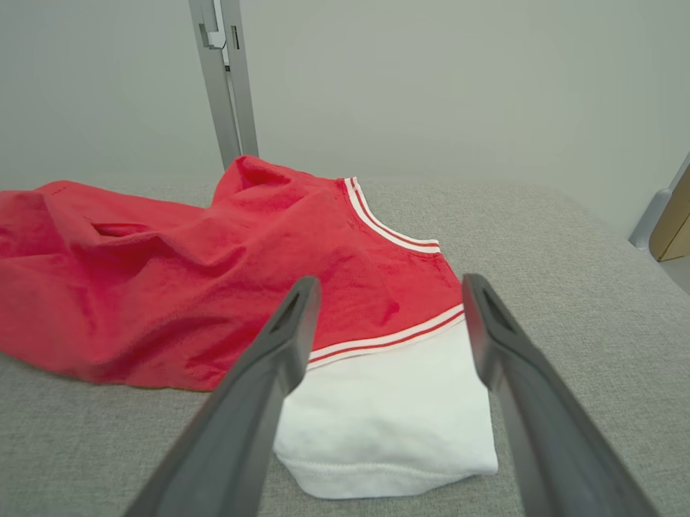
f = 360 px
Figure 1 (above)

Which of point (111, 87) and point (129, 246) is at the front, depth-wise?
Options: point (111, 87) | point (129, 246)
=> point (129, 246)
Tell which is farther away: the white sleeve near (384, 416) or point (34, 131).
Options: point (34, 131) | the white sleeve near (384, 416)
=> point (34, 131)
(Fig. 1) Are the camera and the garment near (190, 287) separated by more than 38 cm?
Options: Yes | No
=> No
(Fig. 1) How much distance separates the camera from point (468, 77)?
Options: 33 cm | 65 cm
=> 65 cm
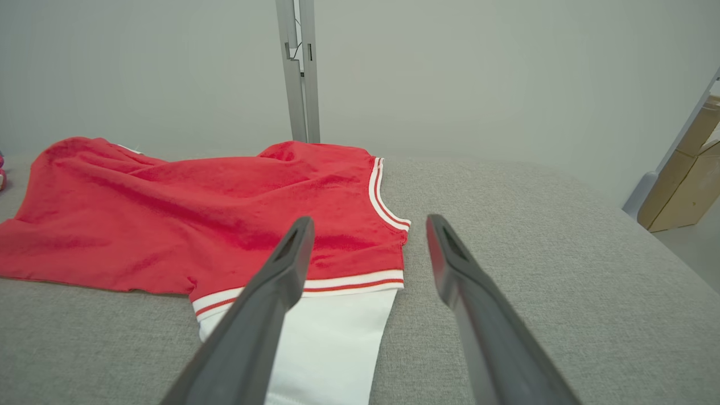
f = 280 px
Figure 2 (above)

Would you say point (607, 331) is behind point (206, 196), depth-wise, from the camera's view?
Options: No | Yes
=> No
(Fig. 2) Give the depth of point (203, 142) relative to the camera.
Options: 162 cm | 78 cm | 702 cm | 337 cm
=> 78 cm
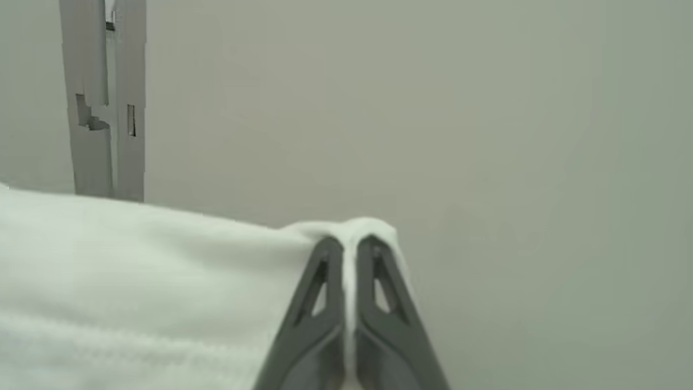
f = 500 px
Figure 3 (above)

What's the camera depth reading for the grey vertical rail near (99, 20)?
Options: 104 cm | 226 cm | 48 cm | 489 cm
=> 48 cm
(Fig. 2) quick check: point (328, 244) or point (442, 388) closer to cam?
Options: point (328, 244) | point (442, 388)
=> point (442, 388)
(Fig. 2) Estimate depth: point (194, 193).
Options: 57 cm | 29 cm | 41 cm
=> 29 cm
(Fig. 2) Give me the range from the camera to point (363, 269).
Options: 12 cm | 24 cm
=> 24 cm
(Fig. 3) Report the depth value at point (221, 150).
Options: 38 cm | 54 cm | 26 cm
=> 54 cm
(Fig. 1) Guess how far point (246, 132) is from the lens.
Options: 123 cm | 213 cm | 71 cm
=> 71 cm
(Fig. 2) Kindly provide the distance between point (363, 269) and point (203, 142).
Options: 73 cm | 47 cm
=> 73 cm
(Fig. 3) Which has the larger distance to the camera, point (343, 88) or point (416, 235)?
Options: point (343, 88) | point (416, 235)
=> point (416, 235)
